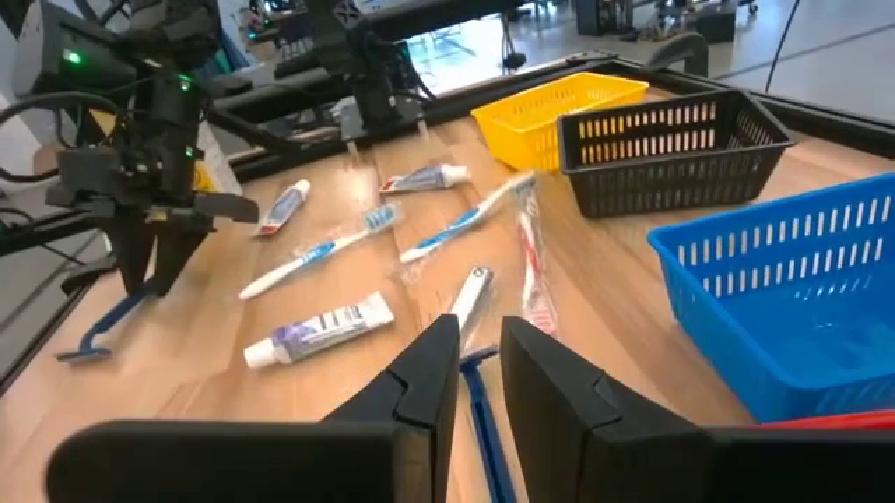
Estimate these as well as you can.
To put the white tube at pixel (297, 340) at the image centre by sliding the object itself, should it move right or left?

right

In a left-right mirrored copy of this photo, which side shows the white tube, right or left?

right

